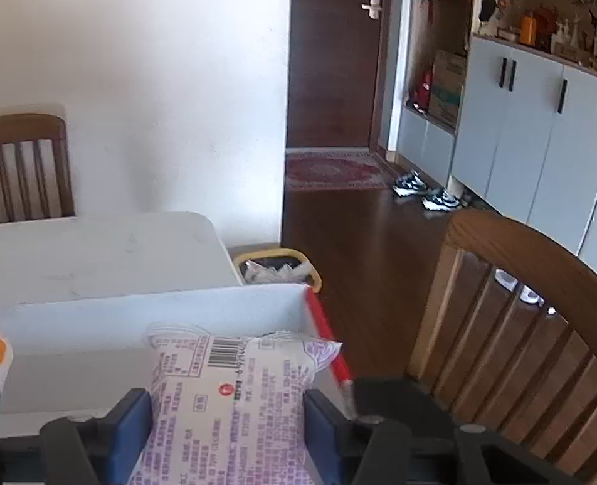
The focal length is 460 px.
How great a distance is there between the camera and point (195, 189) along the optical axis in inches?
52.51

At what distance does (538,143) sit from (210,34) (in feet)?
4.817

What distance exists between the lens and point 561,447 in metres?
0.534

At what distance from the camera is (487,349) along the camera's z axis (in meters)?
0.703

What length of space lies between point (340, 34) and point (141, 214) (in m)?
2.582

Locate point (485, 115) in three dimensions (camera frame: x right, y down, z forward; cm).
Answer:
(94.9, -64.6, 216.4)

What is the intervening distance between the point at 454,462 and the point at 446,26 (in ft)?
9.910

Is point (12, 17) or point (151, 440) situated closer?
point (151, 440)

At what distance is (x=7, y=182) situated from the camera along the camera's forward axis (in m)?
1.098

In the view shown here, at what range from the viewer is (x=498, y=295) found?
1878 millimetres

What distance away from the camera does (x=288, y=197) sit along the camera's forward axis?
2.525 m

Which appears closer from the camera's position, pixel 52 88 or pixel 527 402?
pixel 527 402

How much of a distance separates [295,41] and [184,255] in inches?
100.30

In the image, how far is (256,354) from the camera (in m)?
0.141

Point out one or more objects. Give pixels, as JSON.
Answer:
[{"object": "wooden chair", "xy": [545, 336]}]

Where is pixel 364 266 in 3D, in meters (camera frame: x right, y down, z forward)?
(0.286, 0.103, 2.024)

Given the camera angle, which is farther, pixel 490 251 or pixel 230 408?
pixel 490 251

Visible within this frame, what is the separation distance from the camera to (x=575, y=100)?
1579 mm
